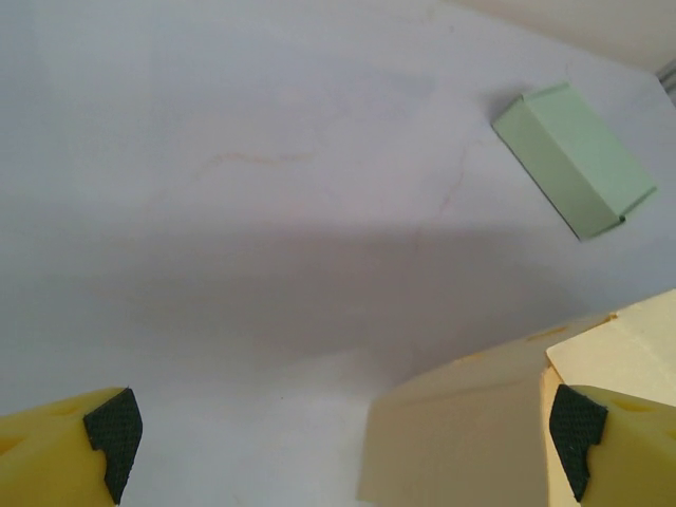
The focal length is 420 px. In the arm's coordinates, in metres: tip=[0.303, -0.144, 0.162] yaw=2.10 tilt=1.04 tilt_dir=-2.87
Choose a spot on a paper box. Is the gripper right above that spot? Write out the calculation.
Paper box: at (468, 406)
Going straight down, the gripper lands at: (232, 457)
Gap right in the picture ~ 0.069 m
Gap up in the picture ~ 0.012 m
Picture right, in the arm's axes = (cos(yaw), sin(yaw)) = (cos(2.10), sin(2.10)) = (-0.505, 0.863)
Picture up, in the arm's axes = (-sin(yaw), cos(yaw)) = (-0.863, -0.505)
Move = gap right * picture right + gap up * picture up = 0.069 * (-0.505, 0.863) + 0.012 * (-0.863, -0.505) = (-0.045, 0.053) m
Goal = tip + move = (0.303, -0.144) + (-0.045, 0.053) = (0.258, -0.091) m
Distance to move = sqrt((-0.045)**2 + 0.053**2) = 0.070 m
Lined up (within 0.02 m)? 0.070 >= 0.02, so no
